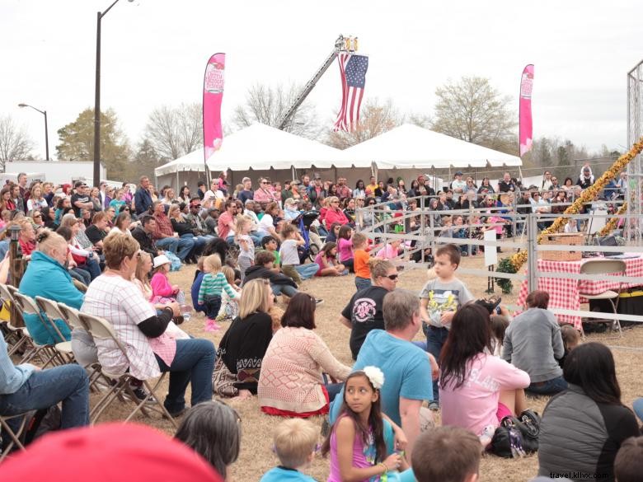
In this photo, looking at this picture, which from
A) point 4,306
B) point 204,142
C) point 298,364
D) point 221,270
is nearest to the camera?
point 298,364

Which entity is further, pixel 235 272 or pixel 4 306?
pixel 235 272

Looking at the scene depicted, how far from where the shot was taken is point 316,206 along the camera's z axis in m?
21.7

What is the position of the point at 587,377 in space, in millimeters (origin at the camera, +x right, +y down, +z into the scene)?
(1413, 727, 4086)

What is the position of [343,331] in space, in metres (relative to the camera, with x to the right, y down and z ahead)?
(0.28, 1.17, 9.91)

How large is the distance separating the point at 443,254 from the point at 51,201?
43.0 ft

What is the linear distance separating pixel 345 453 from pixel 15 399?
83.0 inches

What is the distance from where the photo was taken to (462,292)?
689cm

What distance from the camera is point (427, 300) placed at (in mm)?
6980

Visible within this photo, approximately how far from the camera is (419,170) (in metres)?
34.4

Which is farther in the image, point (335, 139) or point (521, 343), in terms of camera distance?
point (335, 139)

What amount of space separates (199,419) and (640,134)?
13.0 m

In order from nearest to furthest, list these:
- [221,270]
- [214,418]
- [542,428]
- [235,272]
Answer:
[214,418]
[542,428]
[221,270]
[235,272]

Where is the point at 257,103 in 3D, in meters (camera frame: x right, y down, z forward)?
(-5.61, -12.09, 67.50)

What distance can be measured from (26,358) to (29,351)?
812 millimetres

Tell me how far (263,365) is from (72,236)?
6.28 m

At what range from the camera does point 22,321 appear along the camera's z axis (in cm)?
774

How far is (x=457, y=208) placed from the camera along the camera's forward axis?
20688 mm

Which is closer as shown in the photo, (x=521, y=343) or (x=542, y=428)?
(x=542, y=428)

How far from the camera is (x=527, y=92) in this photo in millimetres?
28844

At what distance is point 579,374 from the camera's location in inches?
162

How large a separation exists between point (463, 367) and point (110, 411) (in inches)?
124

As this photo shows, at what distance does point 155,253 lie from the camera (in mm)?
14039
